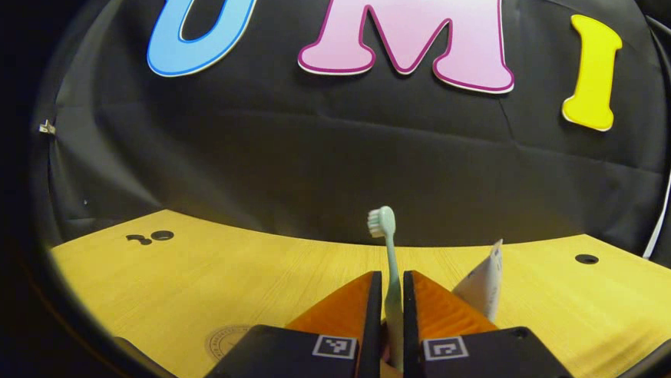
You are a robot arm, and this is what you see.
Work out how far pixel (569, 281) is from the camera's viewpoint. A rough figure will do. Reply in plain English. About 206 millimeters.
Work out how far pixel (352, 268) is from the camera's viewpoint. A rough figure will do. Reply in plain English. About 359 millimeters.
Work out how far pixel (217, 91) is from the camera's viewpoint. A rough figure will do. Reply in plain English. About 368 millimeters.
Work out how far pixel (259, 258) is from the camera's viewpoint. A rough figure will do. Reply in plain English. About 374 millimeters.
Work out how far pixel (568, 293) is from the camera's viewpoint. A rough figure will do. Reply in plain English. About 183 millimeters.
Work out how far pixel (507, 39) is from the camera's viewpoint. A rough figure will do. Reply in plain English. About 257 millimeters.
